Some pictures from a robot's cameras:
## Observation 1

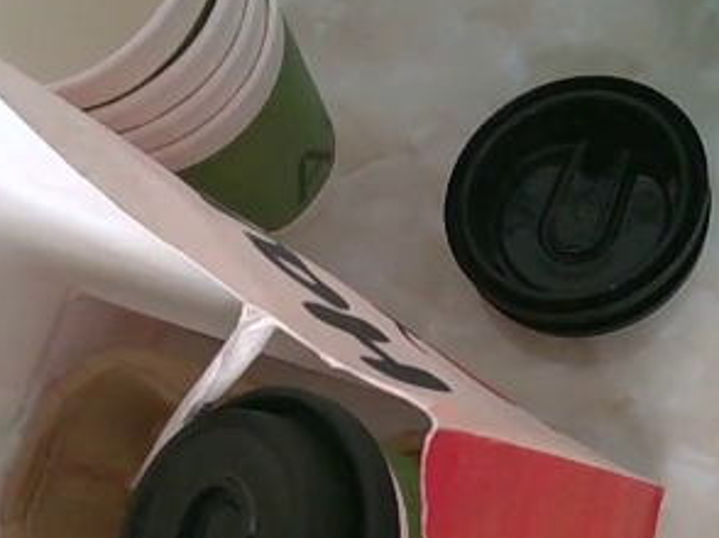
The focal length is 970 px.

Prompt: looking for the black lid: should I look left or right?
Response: right

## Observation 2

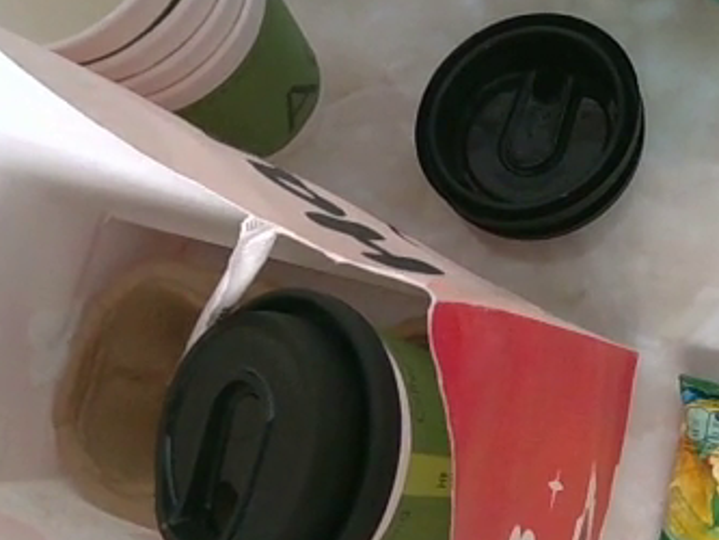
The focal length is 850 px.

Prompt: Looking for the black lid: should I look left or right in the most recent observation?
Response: right

